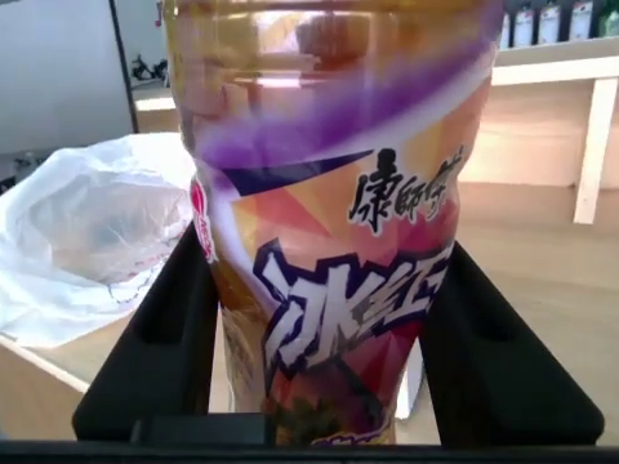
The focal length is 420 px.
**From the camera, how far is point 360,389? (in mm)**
96 mm.

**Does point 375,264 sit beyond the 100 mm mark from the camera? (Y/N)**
N.

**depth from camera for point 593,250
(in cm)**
42.6 cm.

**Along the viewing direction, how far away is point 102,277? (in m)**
0.536 m.

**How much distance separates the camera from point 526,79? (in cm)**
44.2 cm.

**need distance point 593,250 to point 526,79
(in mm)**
182 mm.

